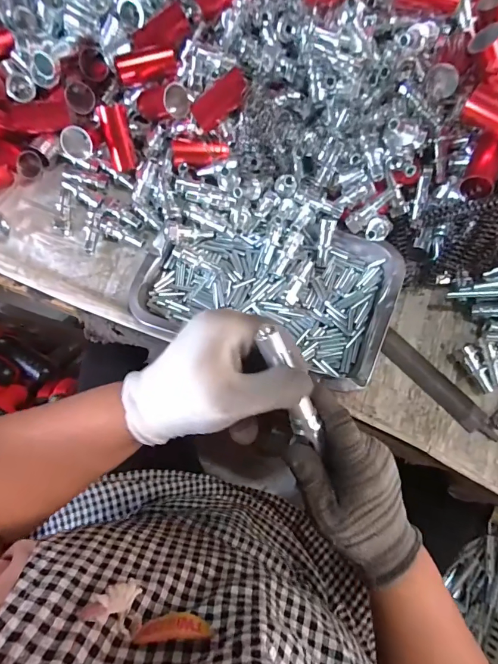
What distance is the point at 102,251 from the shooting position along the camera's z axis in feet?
1.494

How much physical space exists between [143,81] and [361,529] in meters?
0.492

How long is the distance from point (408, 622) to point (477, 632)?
720 mm

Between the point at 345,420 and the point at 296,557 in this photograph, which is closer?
the point at 345,420

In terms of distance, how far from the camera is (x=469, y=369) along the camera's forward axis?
0.391 meters

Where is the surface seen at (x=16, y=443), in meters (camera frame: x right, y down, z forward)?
(-0.169, 0.082, 0.283)

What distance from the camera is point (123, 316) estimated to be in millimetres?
423

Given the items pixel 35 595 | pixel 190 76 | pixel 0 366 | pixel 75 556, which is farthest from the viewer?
pixel 0 366

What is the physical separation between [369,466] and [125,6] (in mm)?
547

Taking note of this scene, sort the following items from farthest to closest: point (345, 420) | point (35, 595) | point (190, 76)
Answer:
point (190, 76)
point (345, 420)
point (35, 595)

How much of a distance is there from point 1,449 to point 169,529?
139 millimetres

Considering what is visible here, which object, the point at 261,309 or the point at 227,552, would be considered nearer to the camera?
the point at 227,552

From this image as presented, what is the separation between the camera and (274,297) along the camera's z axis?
42.2cm

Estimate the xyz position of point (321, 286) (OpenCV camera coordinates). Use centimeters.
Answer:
(8.1, -4.9, 43.1)

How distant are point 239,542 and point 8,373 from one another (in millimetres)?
468

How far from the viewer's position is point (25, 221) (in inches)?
18.41

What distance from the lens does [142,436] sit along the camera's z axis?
25.6 cm

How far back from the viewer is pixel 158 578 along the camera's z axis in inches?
9.32

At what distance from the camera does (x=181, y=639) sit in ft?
0.651

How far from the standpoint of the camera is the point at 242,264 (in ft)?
1.415

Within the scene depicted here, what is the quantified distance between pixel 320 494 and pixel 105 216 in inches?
14.55

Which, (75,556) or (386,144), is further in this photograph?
(386,144)

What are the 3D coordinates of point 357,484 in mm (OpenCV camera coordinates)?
(75, 105, 260)
